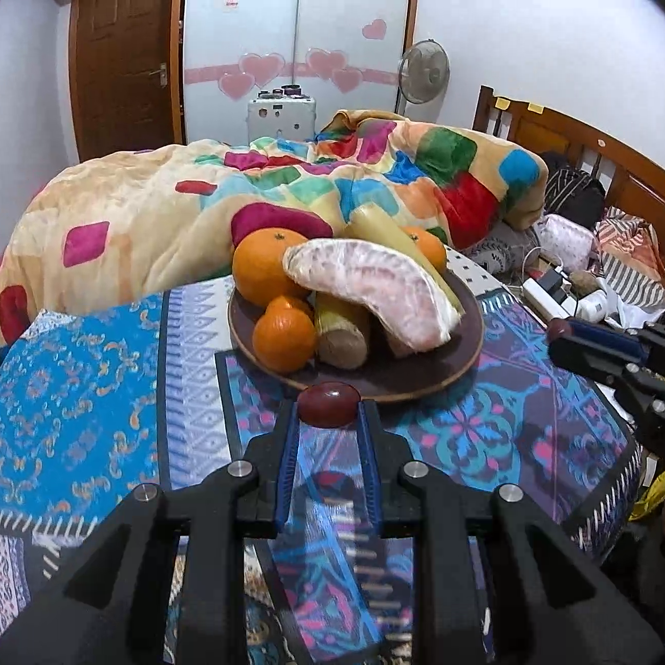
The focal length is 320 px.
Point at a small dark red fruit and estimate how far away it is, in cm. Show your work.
Pixel: (329, 403)
Edges: (329, 381), (329, 428)
Span in the image = 428 - 381 = 47 px
Real span ≈ 1.9 cm
Distance = focal length · real span / span in the image = 320 · 1.9 / 47 = 12.9 cm
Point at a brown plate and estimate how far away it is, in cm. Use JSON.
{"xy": [432, 382], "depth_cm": 17.9}
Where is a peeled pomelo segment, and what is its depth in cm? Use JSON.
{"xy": [375, 292], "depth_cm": 17.2}
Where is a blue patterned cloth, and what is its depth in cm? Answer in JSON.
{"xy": [73, 389], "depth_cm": 18.1}
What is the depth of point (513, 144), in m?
0.516
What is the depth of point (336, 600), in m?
0.106
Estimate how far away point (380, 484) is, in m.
0.076
